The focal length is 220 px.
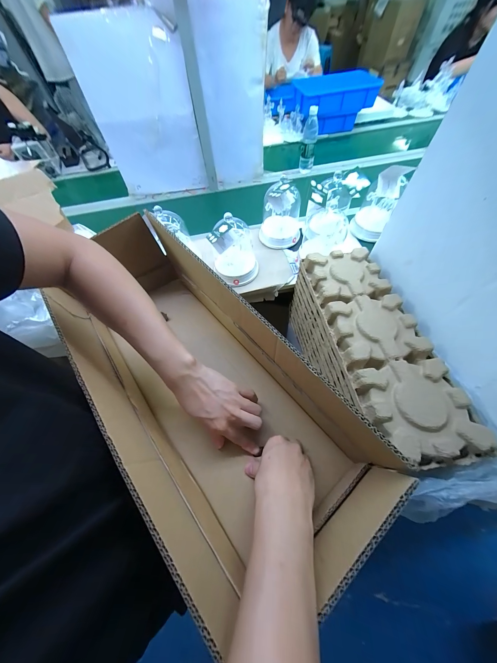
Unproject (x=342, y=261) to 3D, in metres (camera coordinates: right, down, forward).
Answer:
(0.263, -0.197, 0.606)

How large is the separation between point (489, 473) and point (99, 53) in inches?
61.71

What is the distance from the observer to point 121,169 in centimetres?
97.6

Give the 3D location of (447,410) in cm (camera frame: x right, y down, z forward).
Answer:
(36.0, 14.3, 39.1)

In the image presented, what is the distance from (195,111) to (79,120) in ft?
2.654

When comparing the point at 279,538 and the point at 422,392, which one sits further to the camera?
the point at 422,392

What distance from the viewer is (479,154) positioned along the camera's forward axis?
1.467 feet

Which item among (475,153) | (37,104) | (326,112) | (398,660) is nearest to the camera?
(475,153)

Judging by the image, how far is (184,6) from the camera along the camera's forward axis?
59.4 cm

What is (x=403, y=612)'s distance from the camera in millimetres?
892

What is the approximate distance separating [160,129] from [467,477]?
1366mm

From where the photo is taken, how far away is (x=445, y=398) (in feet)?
1.329

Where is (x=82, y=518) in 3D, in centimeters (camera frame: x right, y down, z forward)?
(-14.1, 15.8, 18.3)

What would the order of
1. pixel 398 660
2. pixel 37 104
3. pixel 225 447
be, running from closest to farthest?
pixel 225 447
pixel 398 660
pixel 37 104

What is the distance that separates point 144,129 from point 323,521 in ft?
4.286

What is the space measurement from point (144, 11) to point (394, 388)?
4.274ft

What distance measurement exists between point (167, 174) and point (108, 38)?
15.19 inches

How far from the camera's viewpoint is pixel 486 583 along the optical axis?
898mm

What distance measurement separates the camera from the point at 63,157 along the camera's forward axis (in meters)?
1.239

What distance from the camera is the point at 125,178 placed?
1.002 m

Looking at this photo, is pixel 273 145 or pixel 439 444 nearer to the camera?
pixel 439 444

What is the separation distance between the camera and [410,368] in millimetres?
442

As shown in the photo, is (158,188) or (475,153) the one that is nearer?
(475,153)
